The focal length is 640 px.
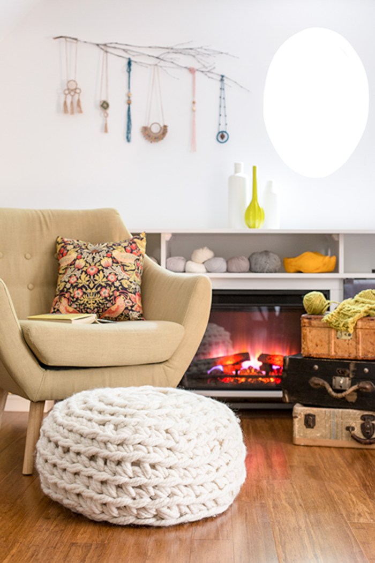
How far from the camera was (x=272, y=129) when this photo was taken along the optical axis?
3668 mm

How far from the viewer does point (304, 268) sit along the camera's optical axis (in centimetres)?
326

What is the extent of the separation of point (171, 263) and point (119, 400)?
152 centimetres

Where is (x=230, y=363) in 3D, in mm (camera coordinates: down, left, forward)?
(420, -221, 3289)

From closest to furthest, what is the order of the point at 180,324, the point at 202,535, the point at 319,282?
the point at 202,535, the point at 180,324, the point at 319,282

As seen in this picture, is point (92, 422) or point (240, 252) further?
point (240, 252)

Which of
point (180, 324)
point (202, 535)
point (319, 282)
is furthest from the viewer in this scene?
point (319, 282)

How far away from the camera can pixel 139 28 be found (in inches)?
143

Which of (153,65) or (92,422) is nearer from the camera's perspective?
(92,422)

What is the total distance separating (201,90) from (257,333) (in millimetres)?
1406

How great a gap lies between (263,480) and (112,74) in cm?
246

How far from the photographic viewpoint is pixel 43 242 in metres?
2.95

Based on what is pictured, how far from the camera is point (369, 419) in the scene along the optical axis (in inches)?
98.7

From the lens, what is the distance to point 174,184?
11.9 ft

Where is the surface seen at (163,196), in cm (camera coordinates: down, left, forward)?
(-48, 14, 362)

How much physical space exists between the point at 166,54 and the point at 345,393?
2153mm

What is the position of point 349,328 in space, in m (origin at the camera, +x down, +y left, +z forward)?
(0.19, -0.66, 2.60)

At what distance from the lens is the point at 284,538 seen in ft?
5.40

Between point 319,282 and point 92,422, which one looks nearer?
point 92,422

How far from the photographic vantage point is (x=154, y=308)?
9.07 ft

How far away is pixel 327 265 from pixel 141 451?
1.85 m

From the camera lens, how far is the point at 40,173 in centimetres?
362

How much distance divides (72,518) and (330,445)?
1165 mm
